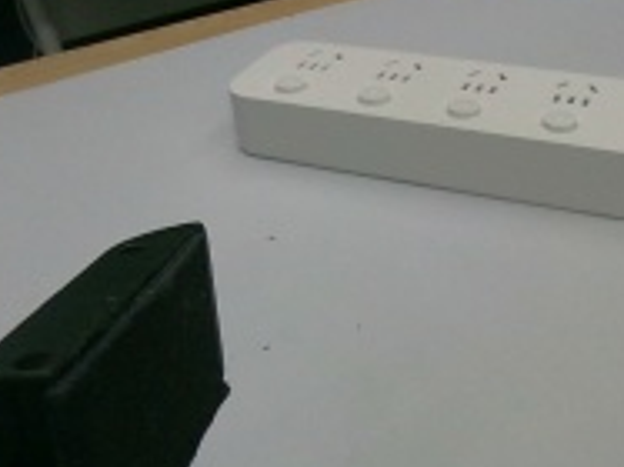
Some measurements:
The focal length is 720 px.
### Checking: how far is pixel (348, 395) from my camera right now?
Somewhere near 8.9 in.

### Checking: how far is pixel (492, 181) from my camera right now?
Somewhere near 11.9 in.

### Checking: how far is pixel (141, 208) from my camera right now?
Somewhere near 13.3 in.

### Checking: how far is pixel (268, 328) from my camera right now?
Somewhere near 10.2 in.

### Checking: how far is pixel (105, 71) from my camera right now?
Somewhere near 18.6 in.

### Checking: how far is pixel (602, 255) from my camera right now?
Somewhere near 10.4 in.

